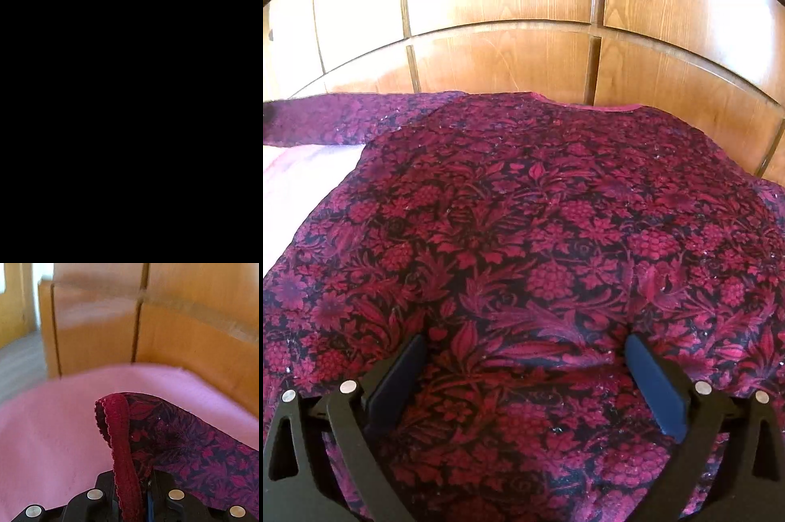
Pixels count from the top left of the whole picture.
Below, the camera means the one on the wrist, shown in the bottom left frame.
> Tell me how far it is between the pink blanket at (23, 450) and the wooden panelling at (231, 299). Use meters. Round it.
0.37 m
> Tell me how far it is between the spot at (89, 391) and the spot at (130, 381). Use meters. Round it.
0.08 m
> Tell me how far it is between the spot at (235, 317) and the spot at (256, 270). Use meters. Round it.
0.09 m
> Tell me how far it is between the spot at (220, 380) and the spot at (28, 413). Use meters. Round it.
0.32 m
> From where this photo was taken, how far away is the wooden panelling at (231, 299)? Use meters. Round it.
0.26 m
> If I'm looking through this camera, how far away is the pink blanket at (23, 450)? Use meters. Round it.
0.22 m
